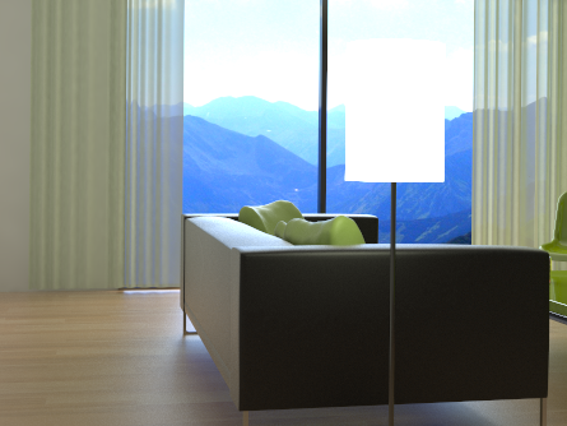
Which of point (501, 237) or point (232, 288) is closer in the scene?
point (232, 288)

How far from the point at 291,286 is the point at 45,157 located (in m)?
4.63

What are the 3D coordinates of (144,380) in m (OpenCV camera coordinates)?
(-0.56, 0.68, 4.72)

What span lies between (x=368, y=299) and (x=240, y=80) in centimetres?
1099

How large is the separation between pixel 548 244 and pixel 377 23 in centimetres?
843

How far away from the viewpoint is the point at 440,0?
46.8ft

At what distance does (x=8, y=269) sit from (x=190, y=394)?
378 centimetres

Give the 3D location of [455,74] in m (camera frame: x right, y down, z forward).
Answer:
(2.20, -1.77, 14.27)

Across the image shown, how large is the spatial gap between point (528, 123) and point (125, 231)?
304cm

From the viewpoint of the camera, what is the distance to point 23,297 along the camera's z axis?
7563 mm

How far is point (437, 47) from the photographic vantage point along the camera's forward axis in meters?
3.15

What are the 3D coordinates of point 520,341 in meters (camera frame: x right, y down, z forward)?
(0.76, 0.41, 3.60)

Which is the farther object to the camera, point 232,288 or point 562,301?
point 562,301

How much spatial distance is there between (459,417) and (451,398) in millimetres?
450

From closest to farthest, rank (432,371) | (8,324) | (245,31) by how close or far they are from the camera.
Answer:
(432,371) < (8,324) < (245,31)

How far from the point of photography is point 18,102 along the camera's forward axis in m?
7.86

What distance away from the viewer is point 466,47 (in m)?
14.2

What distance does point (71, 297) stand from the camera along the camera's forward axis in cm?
756

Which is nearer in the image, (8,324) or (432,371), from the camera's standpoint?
(432,371)

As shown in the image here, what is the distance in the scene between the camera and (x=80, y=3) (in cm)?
778

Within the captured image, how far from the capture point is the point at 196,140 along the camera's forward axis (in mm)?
14220

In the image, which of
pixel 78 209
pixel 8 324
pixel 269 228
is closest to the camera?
pixel 269 228

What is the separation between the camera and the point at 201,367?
5002mm
